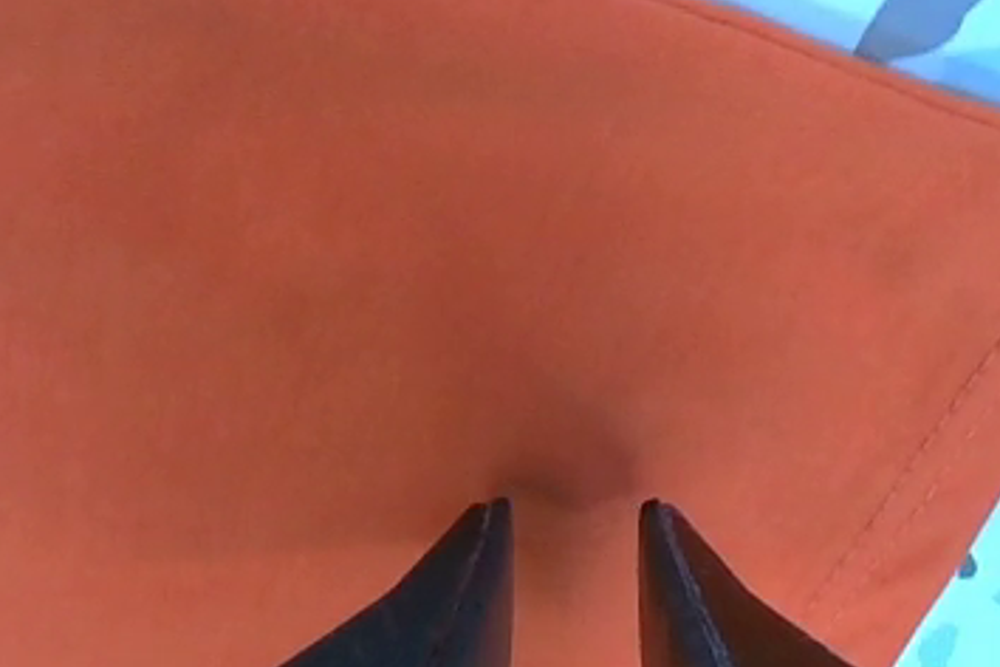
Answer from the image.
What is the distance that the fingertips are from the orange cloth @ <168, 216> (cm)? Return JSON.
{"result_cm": 6.4}
